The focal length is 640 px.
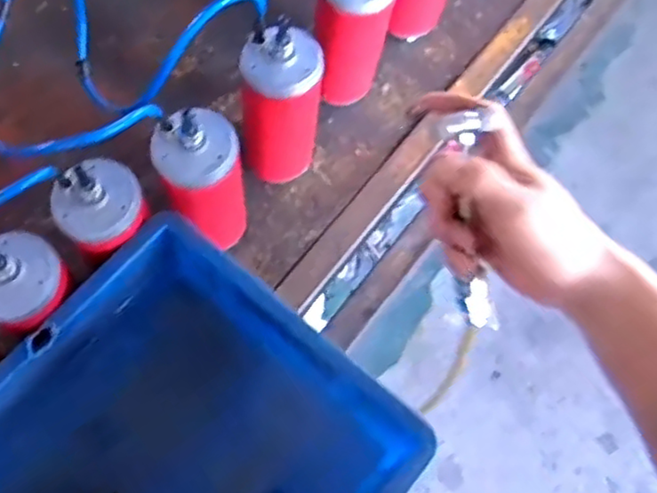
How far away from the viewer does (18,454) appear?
1.969ft

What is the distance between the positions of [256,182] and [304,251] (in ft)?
0.32

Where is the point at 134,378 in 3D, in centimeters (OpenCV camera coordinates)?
(-21.3, 14.5, 67.8)

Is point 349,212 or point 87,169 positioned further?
point 349,212

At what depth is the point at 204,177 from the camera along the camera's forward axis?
54.2 cm

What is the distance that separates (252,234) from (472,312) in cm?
26.3

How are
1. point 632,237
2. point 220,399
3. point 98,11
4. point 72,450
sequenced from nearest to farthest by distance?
point 72,450
point 220,399
point 98,11
point 632,237

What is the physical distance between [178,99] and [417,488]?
0.93 metres

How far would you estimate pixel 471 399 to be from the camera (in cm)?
146.8

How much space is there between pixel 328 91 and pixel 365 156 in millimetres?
87

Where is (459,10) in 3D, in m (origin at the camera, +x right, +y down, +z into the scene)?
(0.163, -0.304, 0.854)

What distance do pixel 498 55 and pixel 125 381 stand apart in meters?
0.59

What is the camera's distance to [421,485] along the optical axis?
1.32 m

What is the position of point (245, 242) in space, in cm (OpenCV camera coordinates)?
(-9.1, -0.5, 68.4)

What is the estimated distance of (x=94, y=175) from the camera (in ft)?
1.67

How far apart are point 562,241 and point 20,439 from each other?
1.715ft

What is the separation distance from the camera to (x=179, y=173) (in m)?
0.54

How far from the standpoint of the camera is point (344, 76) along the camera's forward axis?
0.74 metres

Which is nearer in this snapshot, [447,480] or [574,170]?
[447,480]

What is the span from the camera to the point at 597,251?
432 mm

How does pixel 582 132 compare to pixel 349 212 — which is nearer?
pixel 349 212

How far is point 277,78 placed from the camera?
0.58 m

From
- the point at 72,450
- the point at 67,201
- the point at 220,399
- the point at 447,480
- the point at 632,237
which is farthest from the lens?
the point at 632,237
